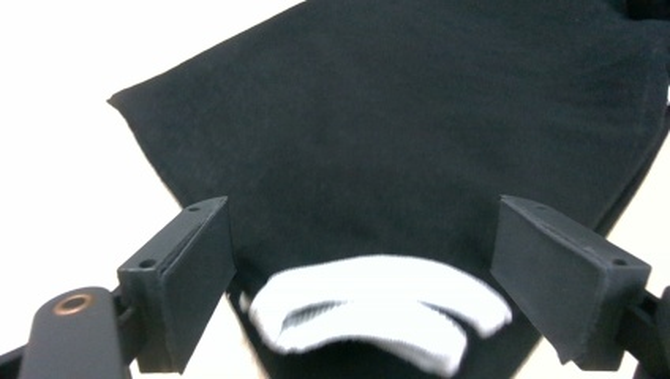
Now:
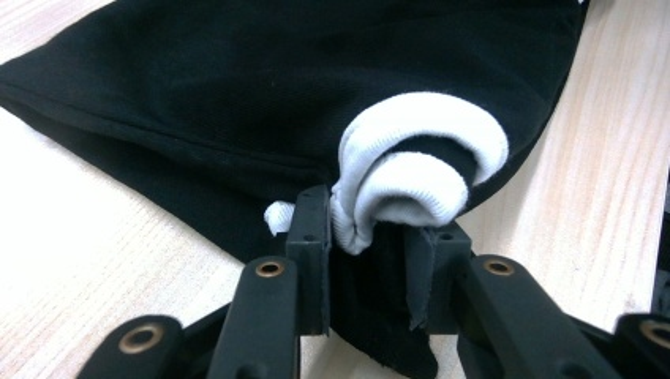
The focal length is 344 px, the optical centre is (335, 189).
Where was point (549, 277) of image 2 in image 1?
out of view
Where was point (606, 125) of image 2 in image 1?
out of view
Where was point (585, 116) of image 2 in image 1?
out of view
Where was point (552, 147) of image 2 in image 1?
out of view
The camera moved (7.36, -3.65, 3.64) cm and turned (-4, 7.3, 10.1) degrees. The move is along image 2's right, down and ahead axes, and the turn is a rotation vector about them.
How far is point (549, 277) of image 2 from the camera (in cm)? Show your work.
Match in image 1: out of view, so can't triangulate
Estimated depth ≈ 11.2 cm
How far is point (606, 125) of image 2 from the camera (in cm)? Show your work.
Match in image 1: out of view, so can't triangulate
Estimated depth ≈ 14.6 cm
